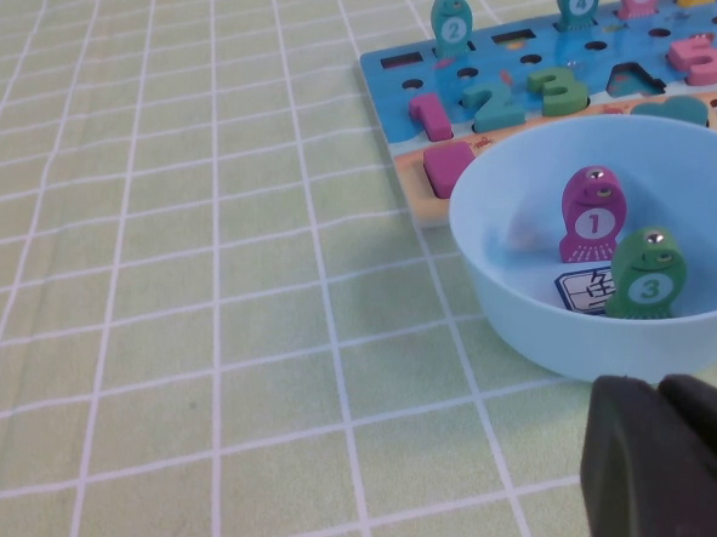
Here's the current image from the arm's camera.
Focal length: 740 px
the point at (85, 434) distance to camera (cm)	31.8
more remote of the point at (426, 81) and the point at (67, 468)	point at (426, 81)
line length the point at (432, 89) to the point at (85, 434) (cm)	30.2
